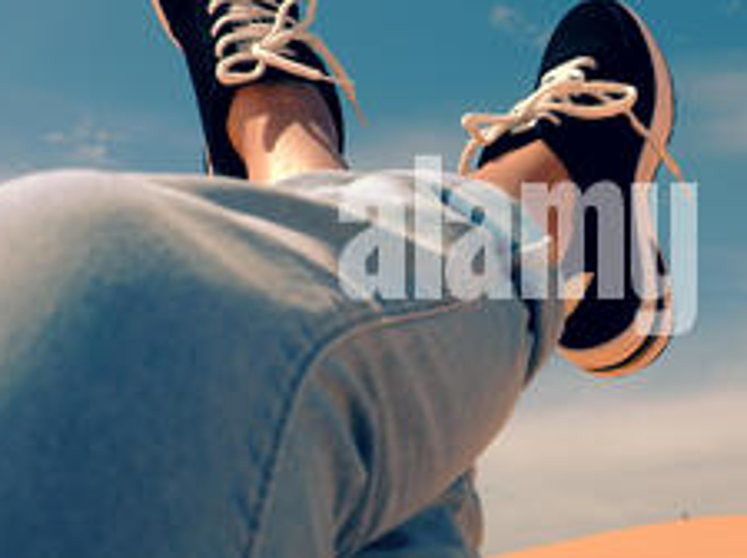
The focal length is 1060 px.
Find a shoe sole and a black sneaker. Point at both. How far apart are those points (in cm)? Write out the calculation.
Shoe sole: pixel (649, 164), depth ≈ 72.7 cm
Black sneaker: pixel (602, 164), depth ≈ 70.7 cm
Difference across the image ≈ 3.4 cm
Depth difference = 72.7 − 70.7 = 2.0 cm
Distance = √(difference across the image² + depth difference²) = √(3.4² + 2.0²) = 3.9 cm
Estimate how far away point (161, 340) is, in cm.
25.4
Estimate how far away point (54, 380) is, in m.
0.25
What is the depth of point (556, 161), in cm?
69.8
